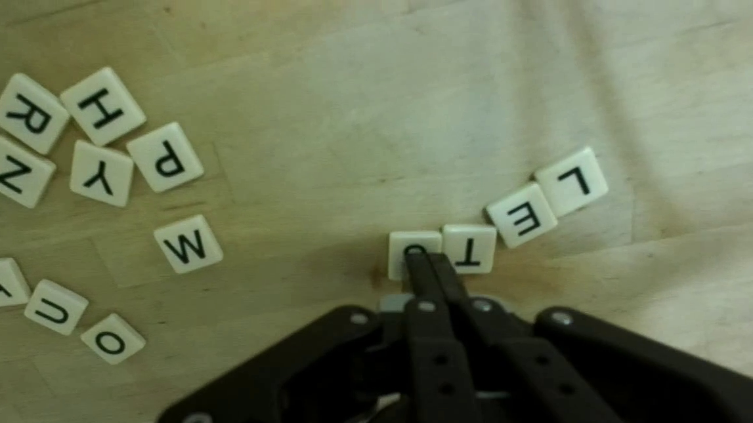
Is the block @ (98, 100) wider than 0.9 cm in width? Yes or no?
Yes.

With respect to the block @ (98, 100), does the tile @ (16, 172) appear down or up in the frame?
down

